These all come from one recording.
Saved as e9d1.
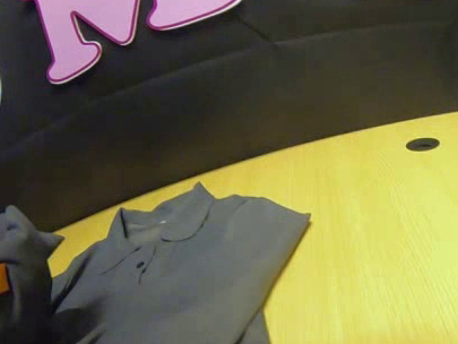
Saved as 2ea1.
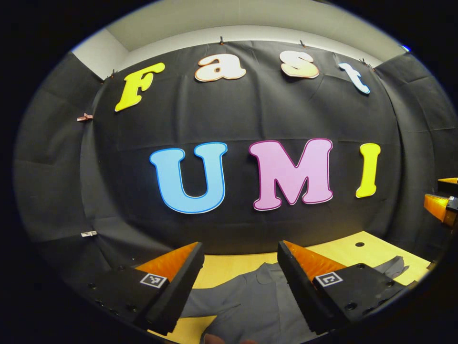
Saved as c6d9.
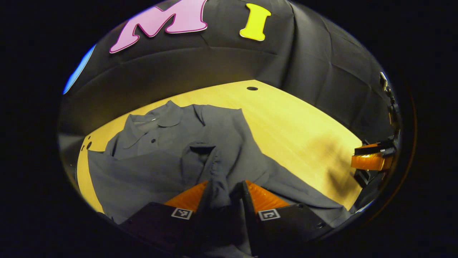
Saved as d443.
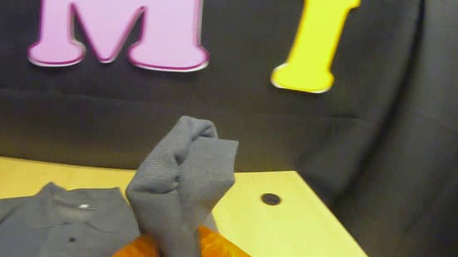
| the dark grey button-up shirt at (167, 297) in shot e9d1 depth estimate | 39.5 cm |
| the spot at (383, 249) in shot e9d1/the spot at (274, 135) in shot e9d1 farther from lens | the spot at (274, 135) in shot e9d1 |
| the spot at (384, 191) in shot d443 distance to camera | 65.1 cm |
